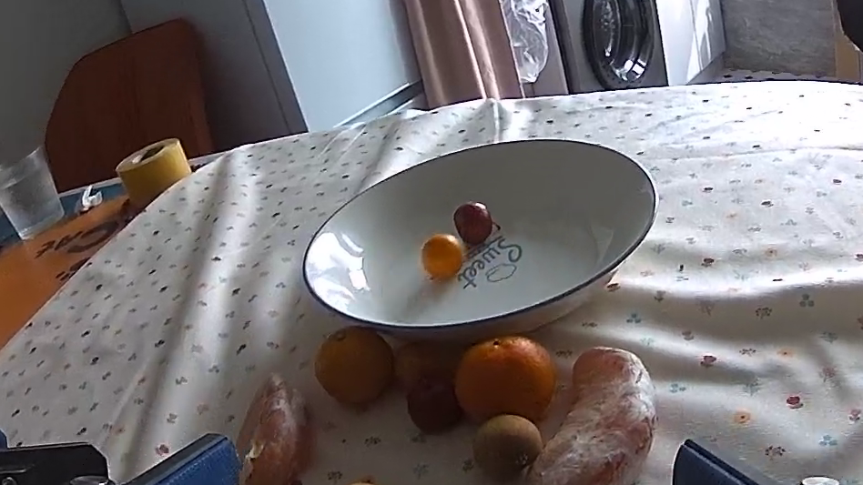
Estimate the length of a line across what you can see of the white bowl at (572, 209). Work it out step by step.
Actual size ≈ 19.5 cm
Opposite edges: (304, 274), (654, 211)
Size in pixels = √((654 - 304)² + (274 - 211)²) = 356 px
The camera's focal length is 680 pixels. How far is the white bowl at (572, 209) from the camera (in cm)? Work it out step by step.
Depth = focal length · actual size / size in pixels = 680 · 19.5 / 356 = 37.2 cm
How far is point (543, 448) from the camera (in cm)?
26.6
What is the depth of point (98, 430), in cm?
36.2
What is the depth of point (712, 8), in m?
2.502
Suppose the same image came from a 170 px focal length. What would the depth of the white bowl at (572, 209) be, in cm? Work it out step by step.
Depth = focal length · actual size / size in pixels = 170 · 19.5 / 356 = 9.3 cm
